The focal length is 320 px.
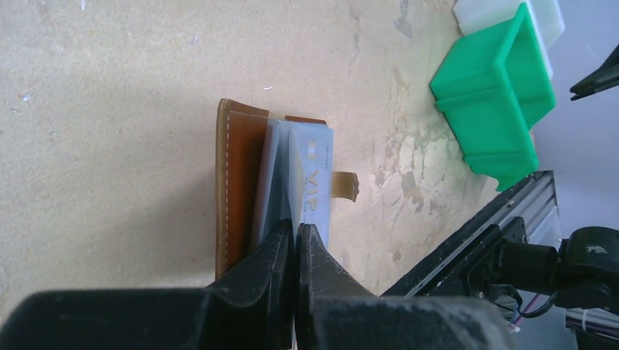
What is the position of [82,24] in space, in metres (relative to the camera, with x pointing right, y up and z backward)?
(-0.119, 0.078, -0.160)

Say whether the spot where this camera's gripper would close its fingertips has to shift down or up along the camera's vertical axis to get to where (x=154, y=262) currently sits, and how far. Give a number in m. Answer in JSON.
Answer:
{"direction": "down", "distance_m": 0.025}

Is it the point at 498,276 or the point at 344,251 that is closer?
the point at 344,251

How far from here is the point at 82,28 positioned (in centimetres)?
16.0

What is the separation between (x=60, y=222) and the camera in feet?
0.497

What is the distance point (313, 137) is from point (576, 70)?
596 millimetres

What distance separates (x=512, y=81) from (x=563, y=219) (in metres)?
0.397

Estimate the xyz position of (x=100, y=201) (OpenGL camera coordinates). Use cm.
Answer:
(-11.1, -1.3, -16.2)

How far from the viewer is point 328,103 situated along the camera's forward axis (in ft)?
0.864

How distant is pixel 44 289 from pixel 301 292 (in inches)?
5.84

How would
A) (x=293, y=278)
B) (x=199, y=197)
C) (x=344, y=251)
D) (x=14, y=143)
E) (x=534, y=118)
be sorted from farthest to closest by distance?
(x=534, y=118), (x=344, y=251), (x=199, y=197), (x=14, y=143), (x=293, y=278)

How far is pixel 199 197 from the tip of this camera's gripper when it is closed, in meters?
0.079

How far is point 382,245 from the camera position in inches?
11.89

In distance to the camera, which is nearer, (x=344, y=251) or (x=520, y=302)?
(x=344, y=251)

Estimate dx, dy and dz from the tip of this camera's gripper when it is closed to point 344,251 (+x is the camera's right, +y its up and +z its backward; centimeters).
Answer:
(3.4, -4.0, -12.2)

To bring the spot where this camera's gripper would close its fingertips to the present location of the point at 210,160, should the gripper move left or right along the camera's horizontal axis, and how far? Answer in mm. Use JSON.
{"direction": "left", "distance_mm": 58}

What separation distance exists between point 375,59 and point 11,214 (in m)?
0.287

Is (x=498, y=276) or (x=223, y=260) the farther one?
(x=498, y=276)

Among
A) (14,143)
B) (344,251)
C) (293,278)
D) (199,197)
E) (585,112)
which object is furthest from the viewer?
(585,112)

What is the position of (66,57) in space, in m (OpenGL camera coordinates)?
(-0.123, 0.059, -0.155)

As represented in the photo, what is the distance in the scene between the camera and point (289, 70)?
0.240 meters

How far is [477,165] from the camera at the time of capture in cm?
40.4

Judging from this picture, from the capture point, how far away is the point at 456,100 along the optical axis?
1.135ft

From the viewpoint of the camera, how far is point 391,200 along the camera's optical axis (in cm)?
31.3

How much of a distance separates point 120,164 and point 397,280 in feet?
0.861

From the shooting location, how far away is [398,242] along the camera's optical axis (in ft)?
1.042

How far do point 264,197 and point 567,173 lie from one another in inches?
27.74
